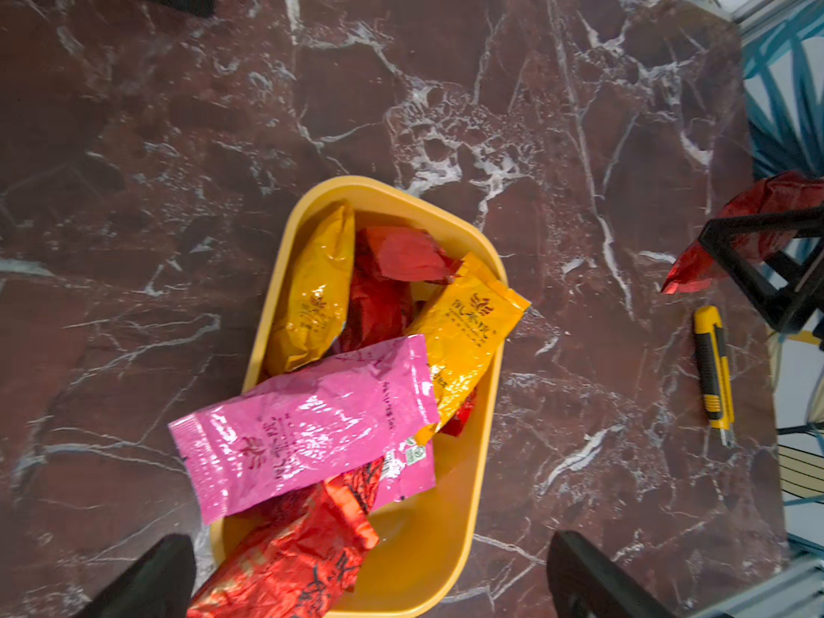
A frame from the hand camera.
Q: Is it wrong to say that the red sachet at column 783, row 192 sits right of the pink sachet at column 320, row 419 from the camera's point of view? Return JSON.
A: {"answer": "no"}
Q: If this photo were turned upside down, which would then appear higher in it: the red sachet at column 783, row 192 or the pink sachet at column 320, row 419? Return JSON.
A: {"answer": "the pink sachet"}
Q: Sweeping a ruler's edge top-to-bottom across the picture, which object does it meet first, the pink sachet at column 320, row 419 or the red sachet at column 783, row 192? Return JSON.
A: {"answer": "the red sachet"}
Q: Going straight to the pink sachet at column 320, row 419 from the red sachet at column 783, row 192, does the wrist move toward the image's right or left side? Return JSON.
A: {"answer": "left"}
